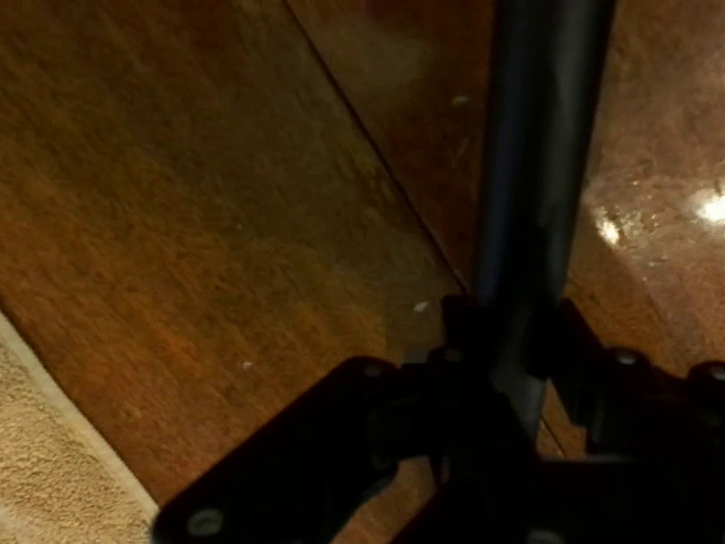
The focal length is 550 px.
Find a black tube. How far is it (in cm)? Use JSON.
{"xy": [552, 32], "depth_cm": 11.9}
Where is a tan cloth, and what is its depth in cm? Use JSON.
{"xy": [18, 465], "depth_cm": 23.2}
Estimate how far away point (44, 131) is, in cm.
17.7
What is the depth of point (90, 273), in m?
0.198
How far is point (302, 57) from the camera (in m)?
0.164
